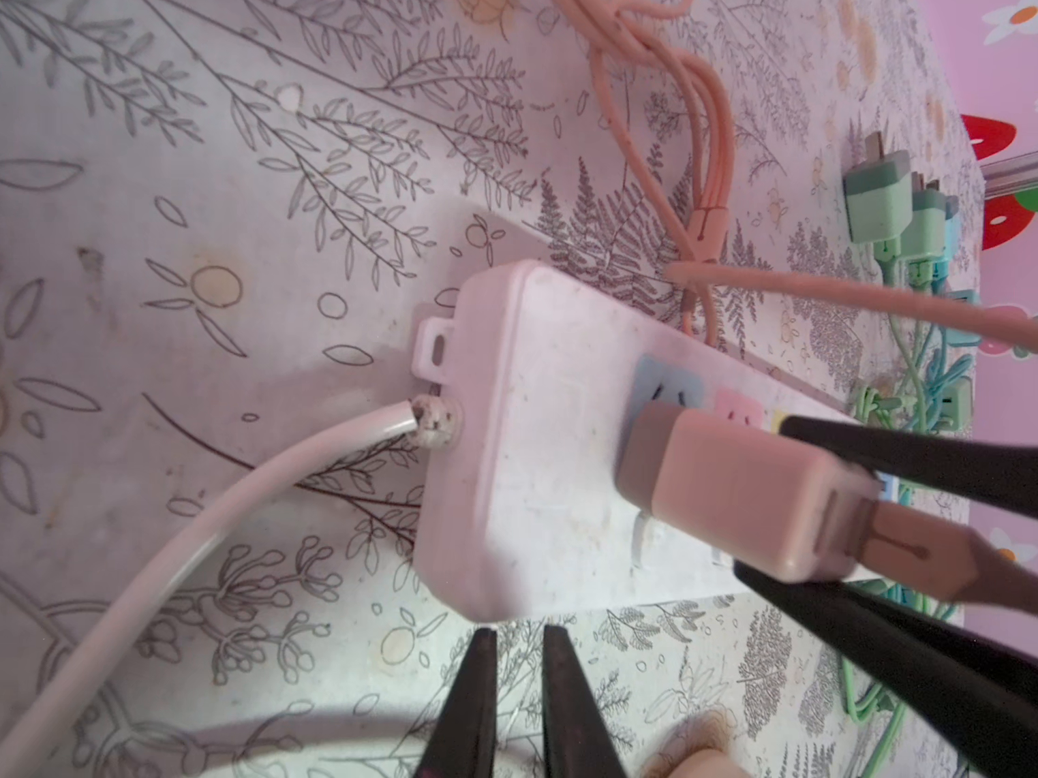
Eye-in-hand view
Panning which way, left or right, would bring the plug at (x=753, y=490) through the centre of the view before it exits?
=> right
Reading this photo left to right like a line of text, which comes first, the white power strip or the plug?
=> the white power strip
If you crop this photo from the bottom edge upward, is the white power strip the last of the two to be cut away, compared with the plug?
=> yes
